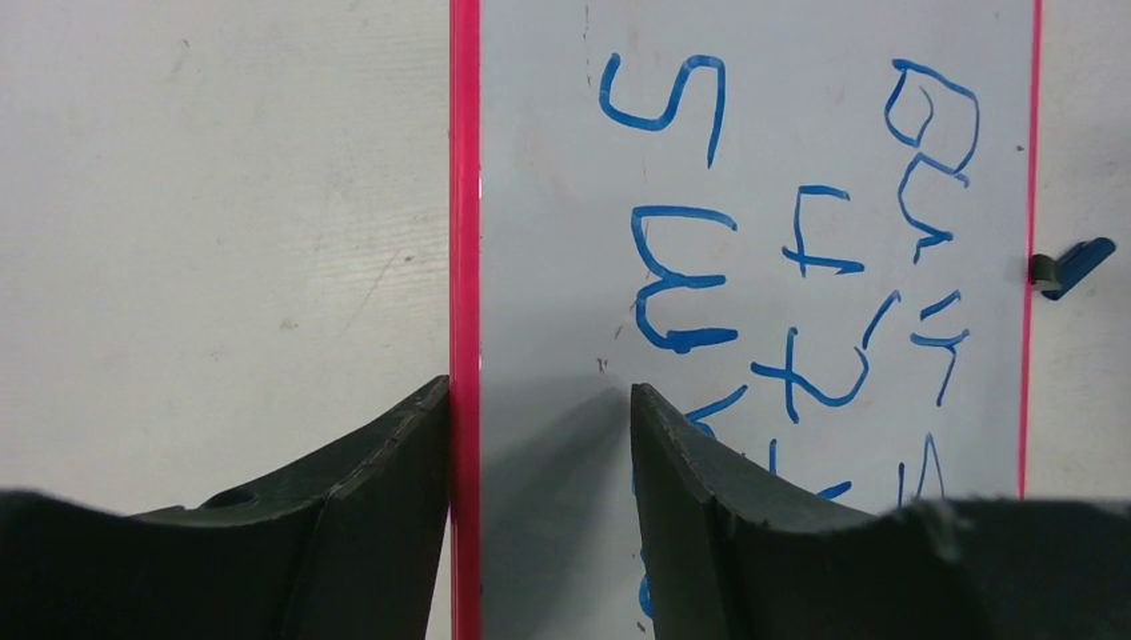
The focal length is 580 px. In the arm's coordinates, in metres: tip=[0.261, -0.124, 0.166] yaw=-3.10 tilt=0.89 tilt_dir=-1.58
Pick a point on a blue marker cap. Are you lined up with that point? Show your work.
Blue marker cap: pixel (1082, 259)
Where the gripper would land if lowered vertically: (542, 392)
Error right in the image ~ 0.293 m
Error up in the image ~ 0.057 m
Image right, in the arm's axes = (cos(yaw), sin(yaw)) = (cos(-3.10), sin(-3.10)) = (-0.999, -0.042)
Image up, in the arm's axes = (-sin(yaw), cos(yaw)) = (0.042, -0.999)
Move = error right * image right + error up * image up = 0.293 * (-0.999, -0.042) + 0.057 * (0.042, -0.999) = (-0.290, -0.069) m
Goal = tip + move = (0.261, -0.124) + (-0.290, -0.069) = (-0.029, -0.193) m
Length of the move = sqrt((-0.290)**2 + (-0.069)**2) = 0.298 m
Lined up (within 0.02 m)? 0.298 >= 0.02, so no
